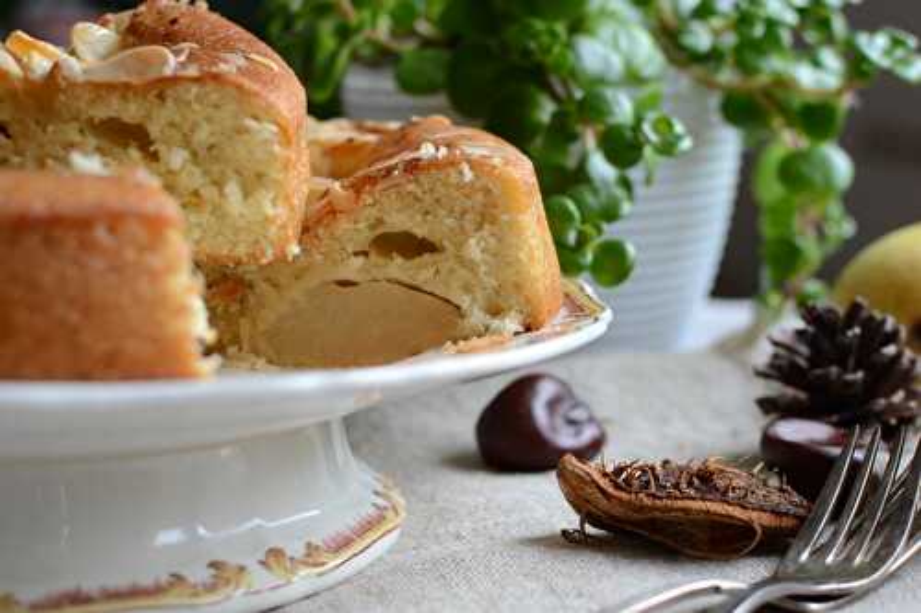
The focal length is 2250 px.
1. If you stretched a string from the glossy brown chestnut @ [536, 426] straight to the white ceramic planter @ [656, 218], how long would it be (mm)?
Roughly 134 millimeters.
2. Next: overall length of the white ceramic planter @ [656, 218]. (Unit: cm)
Roughly 13.0 centimeters.
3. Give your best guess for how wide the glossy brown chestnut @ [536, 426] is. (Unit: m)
Roughly 0.032 meters.
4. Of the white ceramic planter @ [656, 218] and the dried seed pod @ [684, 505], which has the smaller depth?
The dried seed pod.
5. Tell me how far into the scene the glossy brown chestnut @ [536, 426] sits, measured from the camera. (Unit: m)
Roughly 0.587 meters.
